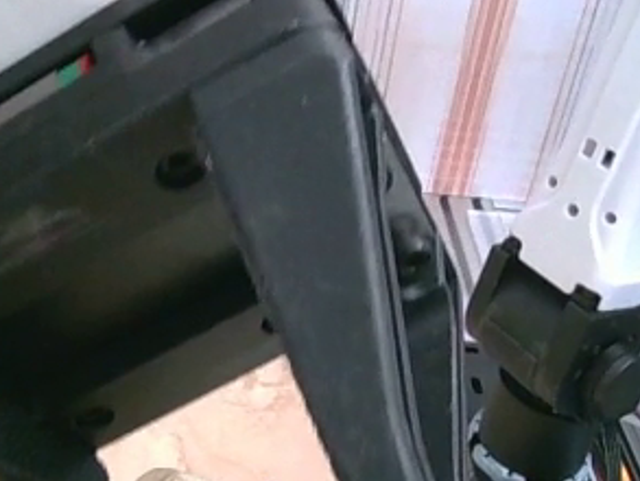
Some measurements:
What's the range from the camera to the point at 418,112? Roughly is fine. 0.74 m.
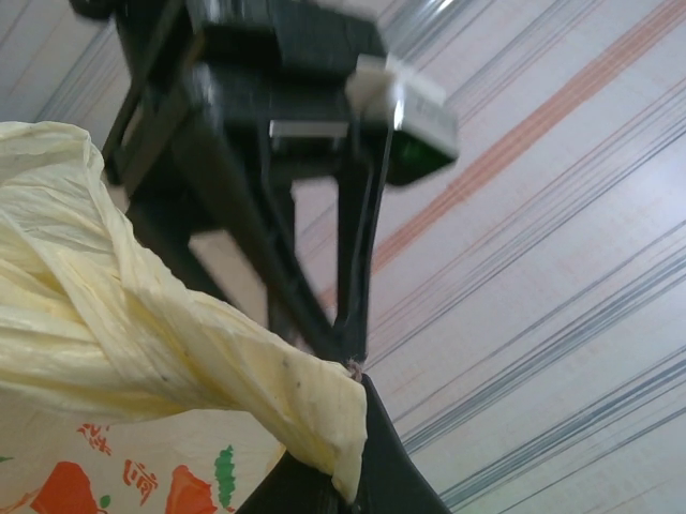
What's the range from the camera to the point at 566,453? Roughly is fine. 0.51 m.
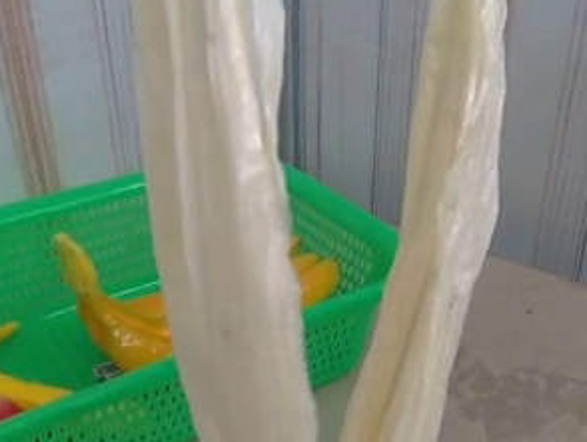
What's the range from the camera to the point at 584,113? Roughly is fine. 0.71 m.
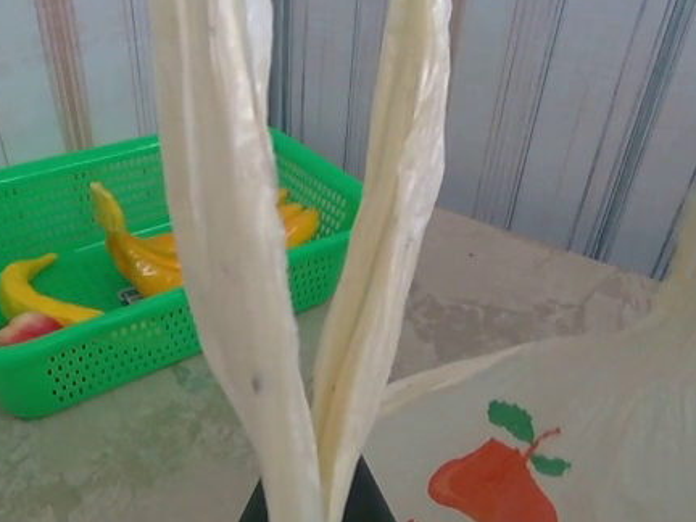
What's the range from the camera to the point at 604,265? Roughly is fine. 0.68 m.
